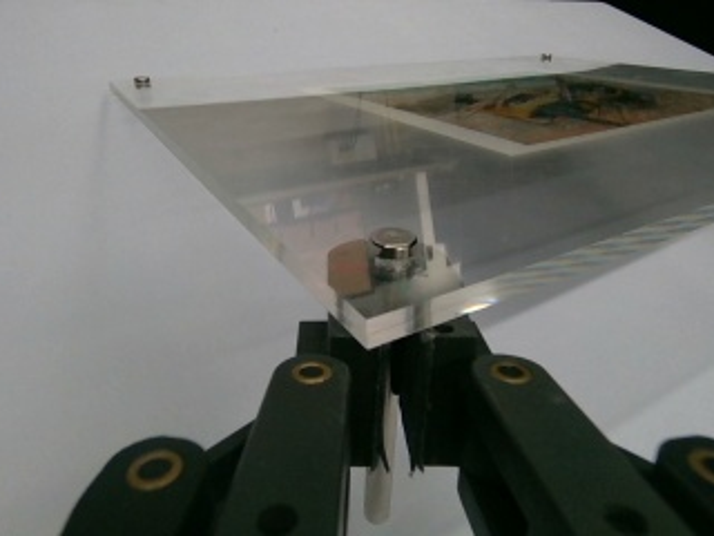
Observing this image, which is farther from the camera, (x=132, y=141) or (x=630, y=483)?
(x=132, y=141)

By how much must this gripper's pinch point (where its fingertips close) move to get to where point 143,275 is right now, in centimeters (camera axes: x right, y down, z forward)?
(-8.0, -0.5, 5.6)

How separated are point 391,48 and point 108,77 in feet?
0.674

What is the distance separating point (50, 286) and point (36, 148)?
8.5cm

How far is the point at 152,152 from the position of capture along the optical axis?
221mm

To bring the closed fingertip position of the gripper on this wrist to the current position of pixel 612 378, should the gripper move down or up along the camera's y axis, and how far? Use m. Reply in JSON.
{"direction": "down", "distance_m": 0.033}

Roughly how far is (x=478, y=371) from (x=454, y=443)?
15mm

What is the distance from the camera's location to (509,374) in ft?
0.245

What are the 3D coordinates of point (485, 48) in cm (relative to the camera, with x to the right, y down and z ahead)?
(10.6, -18.3, 40.7)

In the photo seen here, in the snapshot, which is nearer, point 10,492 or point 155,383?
point 10,492

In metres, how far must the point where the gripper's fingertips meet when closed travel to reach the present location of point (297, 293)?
0.071

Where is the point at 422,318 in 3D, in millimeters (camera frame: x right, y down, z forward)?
(11, 8, 80)

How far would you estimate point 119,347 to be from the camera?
149 mm

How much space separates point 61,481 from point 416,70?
318 mm

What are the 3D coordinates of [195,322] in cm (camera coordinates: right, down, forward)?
(-5.5, 1.9, 16.1)

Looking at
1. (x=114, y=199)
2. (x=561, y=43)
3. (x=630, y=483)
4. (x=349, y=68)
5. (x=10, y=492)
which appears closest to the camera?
(x=630, y=483)

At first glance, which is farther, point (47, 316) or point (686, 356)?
point (686, 356)

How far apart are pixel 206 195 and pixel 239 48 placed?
159 millimetres

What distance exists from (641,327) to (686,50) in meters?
0.457

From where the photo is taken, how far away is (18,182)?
0.623 feet

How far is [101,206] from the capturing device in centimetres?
19.0

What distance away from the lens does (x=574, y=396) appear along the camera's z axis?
17.3 cm

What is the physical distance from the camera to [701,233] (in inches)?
10.59

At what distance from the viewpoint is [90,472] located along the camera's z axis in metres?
0.123

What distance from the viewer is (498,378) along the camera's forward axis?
0.072 metres

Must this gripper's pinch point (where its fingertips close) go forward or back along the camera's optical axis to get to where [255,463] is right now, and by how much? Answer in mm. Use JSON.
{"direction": "back", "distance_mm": 59}

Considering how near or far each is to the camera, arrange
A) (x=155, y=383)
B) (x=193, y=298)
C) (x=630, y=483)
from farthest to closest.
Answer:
(x=193, y=298) → (x=155, y=383) → (x=630, y=483)
